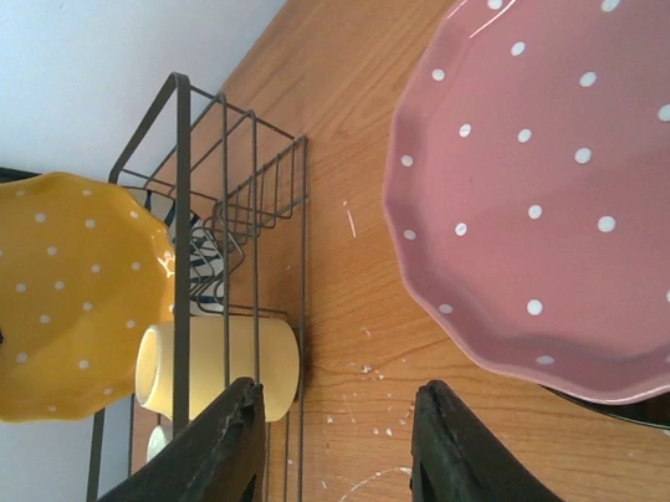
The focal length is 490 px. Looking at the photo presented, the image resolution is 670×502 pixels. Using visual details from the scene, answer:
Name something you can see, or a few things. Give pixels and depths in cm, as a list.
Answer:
- pink plate (571, 172): 19.7 cm

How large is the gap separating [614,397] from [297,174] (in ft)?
1.081

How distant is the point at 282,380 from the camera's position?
1.224ft

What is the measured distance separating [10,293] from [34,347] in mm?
45

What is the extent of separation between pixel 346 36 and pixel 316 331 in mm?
245

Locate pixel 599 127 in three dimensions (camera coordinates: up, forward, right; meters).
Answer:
(0.049, 0.190, 0.105)

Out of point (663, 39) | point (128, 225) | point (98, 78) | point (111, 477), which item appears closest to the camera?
point (663, 39)

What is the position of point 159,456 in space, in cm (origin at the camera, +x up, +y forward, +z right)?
(-2.6, 6.3, -2.2)

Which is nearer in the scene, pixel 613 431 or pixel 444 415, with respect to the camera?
pixel 444 415

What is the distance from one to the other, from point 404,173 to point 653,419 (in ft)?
0.500

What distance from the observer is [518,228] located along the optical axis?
0.212m

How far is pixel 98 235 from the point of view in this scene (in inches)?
16.21

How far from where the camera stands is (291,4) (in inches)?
19.38

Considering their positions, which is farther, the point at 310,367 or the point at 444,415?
the point at 310,367

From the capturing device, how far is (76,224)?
402 millimetres

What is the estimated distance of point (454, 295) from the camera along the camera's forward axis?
0.229 metres

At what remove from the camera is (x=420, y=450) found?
9.0 centimetres

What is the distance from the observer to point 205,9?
1.698 ft
